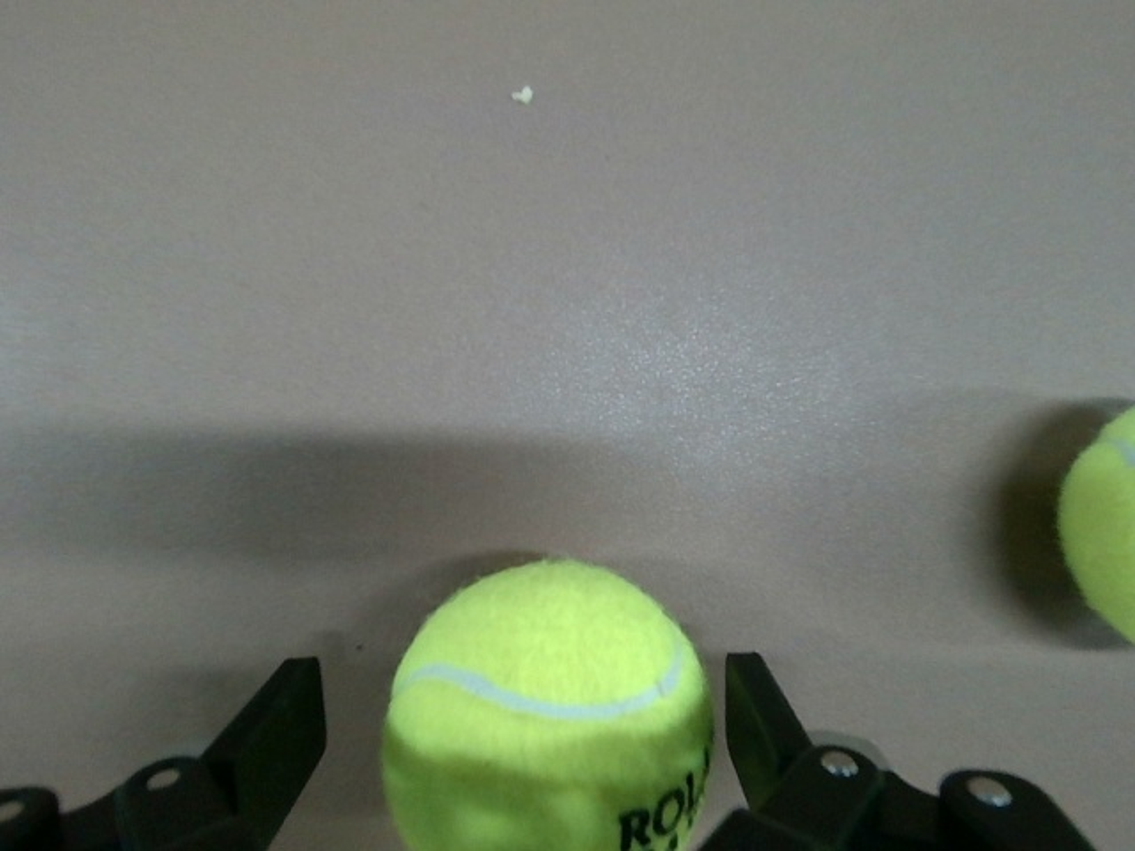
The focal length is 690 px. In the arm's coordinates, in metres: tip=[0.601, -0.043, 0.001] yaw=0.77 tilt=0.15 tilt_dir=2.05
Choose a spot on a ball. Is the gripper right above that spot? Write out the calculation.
Ball: at (552, 702)
Spot straight below the gripper: (526, 678)
Gap right in the picture ≈ 0.005 m
Gap up in the picture ≈ 0.013 m, ignoring height (the point only appears below the landing spot because of the viewpoint)
Picture right, in the arm's axes = (cos(yaw), sin(yaw)) = (cos(0.77), sin(0.77)) = (0.718, 0.696)
Picture up, in the arm's axes = (-sin(yaw), cos(yaw)) = (-0.696, 0.718)
Move = gap right × picture right + gap up × picture up = 0.005 × (0.718, 0.696) + 0.013 × (-0.696, 0.718) = (-0.005, 0.013) m
Target = tip + move = (0.601, -0.043) + (-0.005, 0.013) = (0.596, -0.030) m
Distance to move = √((-0.005)² + 0.013²) = 0.014 m
Lined up (within 0.02 m)? 0.014 < 0.02, so yes
